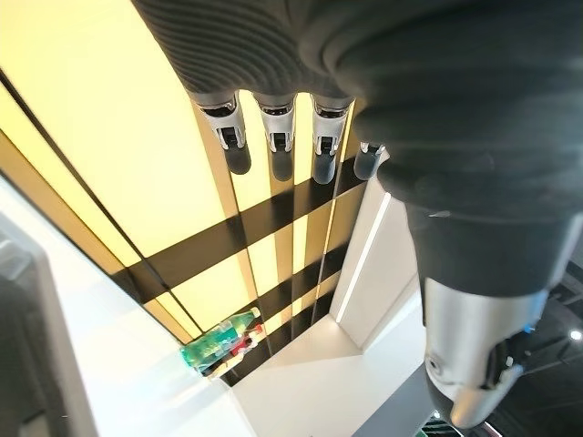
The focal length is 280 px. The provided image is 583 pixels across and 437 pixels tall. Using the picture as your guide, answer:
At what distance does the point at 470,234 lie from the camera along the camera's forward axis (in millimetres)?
76

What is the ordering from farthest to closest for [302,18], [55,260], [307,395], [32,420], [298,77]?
[307,395], [55,260], [32,420], [298,77], [302,18]

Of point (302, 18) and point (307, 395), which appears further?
point (307, 395)

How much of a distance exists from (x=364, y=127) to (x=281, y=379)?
1450 millimetres

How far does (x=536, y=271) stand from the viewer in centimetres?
7.7

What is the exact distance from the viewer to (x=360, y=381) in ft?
4.474

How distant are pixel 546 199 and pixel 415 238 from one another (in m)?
0.033

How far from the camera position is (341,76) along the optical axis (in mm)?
68

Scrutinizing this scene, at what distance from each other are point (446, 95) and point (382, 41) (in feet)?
0.054

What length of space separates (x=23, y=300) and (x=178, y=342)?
0.603 meters

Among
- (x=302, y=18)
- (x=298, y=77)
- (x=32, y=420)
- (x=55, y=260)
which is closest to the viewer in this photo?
(x=302, y=18)

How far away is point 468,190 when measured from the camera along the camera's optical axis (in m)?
0.067

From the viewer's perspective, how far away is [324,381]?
4.422 ft

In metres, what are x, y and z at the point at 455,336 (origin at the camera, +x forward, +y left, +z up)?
(0.104, -0.057, -0.037)

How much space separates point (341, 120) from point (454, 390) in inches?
5.35

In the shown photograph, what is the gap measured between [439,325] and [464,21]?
0.093 meters

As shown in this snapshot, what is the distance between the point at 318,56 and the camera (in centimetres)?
6.9

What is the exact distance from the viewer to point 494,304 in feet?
0.285

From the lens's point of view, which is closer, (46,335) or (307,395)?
(46,335)

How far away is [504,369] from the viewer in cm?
10.7

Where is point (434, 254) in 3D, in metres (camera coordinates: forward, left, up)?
(0.087, -0.042, -0.006)

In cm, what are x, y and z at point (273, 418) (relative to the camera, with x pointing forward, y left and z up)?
(123.0, 10.3, -78.9)
